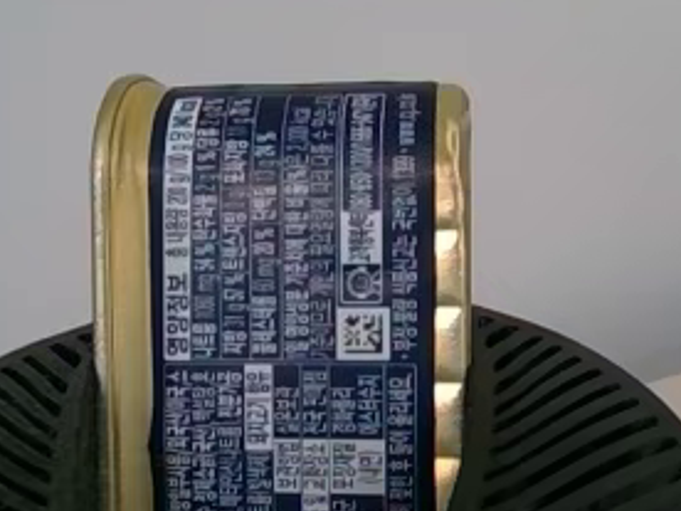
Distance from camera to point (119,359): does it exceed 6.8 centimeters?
yes

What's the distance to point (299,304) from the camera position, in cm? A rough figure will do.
Depth: 11 centimeters.

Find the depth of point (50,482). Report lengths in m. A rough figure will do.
Somewhere near 0.10 meters.

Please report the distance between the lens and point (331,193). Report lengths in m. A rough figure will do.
Approximately 0.11 meters.

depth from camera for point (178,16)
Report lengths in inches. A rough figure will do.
The camera is 18 inches from point (178,16).

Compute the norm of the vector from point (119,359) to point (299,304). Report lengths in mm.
Just about 23 millimeters.

